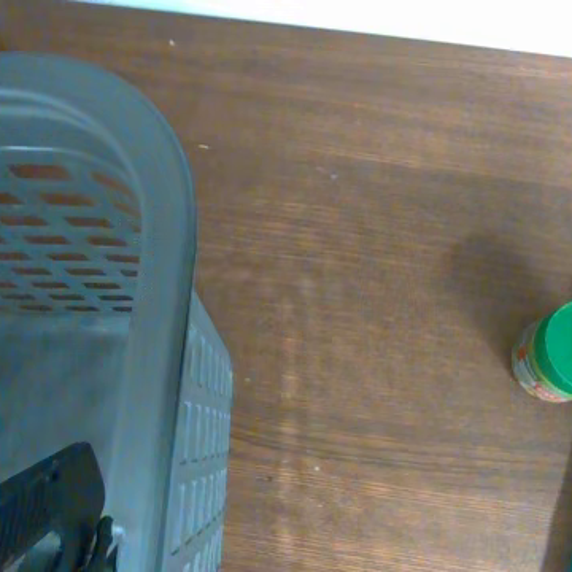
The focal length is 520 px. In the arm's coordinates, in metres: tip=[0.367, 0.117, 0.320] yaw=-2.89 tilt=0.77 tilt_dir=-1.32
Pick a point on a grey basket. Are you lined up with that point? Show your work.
Grey basket: at (34, 340)
Spot straight below the gripper: (358, 460)
Gap right in the image ≈ -0.263 m
Gap up in the image ≈ 0.090 m
Image right, in the arm's axes = (cos(yaw), sin(yaw)) = (cos(-2.89), sin(-2.89)) = (-0.969, -0.249)
Image up, in the arm's axes = (-sin(yaw), cos(yaw)) = (0.249, -0.969)
Move = gap right × image right + gap up × image up = -0.263 × (-0.969, -0.249) + 0.090 × (0.249, -0.969) = (0.277, -0.022) m
Goal = tip + move = (0.367, 0.117) + (0.277, -0.022) = (0.644, 0.095) m
Distance to move = √(0.277² + (-0.022)²) = 0.278 m
Lined up (within 0.02 m)? 0.278 ≥ 0.02, so no
